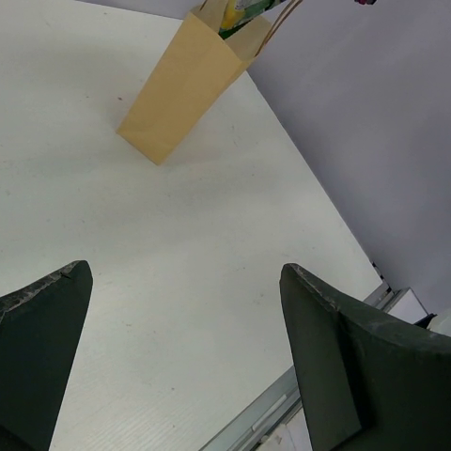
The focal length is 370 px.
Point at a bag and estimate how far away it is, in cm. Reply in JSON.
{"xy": [200, 65], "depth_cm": 43.1}
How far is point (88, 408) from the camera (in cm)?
36.0
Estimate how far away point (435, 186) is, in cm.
69.9
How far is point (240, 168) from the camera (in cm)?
66.9
